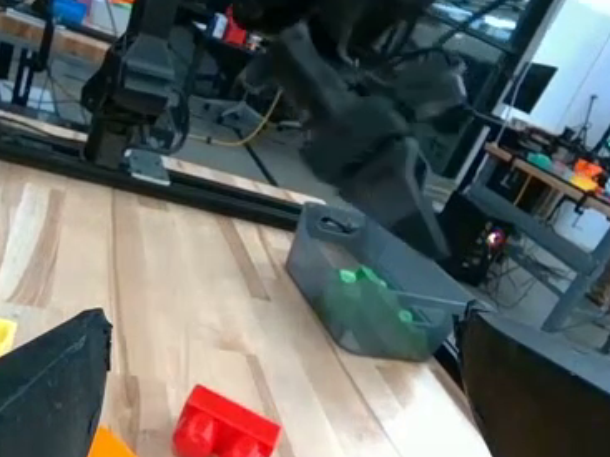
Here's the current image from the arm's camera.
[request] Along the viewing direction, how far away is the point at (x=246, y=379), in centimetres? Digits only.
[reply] 43.1
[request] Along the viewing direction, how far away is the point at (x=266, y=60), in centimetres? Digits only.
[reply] 42.5
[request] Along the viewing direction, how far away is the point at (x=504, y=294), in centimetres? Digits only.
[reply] 374.3
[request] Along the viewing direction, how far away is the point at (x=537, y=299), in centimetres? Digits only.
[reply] 376.9
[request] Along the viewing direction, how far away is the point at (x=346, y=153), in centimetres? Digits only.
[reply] 33.1
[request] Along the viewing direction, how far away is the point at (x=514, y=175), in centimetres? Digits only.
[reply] 402.8
